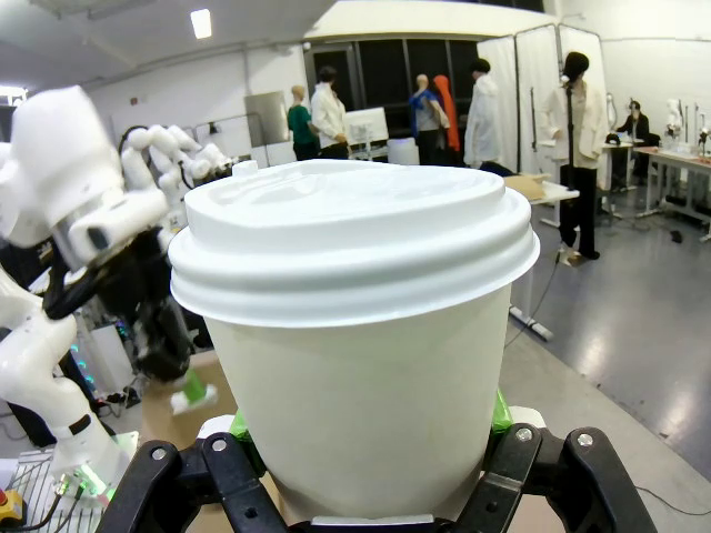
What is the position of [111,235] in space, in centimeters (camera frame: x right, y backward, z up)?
(-19.3, -28.0, 3.2)

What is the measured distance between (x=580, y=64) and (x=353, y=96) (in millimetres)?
4260

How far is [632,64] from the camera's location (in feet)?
13.837

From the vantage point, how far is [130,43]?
359.0 cm

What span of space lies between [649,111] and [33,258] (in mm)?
7052

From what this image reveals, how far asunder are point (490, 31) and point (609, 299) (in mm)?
5565

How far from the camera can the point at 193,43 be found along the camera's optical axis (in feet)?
14.970

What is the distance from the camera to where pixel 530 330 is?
90.17 inches

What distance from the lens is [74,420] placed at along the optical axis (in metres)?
0.628

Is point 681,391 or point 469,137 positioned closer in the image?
point 681,391

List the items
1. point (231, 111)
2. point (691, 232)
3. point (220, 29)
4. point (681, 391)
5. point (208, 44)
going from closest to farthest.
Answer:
point (681, 391), point (691, 232), point (220, 29), point (208, 44), point (231, 111)

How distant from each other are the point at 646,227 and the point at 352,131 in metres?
3.676

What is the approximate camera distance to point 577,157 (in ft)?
8.756

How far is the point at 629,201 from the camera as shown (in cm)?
454.6

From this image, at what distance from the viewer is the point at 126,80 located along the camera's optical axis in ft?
15.999

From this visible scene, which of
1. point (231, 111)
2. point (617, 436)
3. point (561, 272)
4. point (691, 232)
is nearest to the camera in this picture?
point (617, 436)

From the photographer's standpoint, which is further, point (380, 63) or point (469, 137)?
point (380, 63)

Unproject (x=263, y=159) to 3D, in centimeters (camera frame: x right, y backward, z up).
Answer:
(-136.3, -577.1, 174.9)

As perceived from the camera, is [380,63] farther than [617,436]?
Yes

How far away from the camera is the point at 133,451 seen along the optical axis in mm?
772

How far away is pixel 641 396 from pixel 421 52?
6.226 meters

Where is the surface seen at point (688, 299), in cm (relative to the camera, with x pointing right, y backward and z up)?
(252.3, -232.3, -17.1)

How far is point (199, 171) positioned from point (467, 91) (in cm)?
591.4
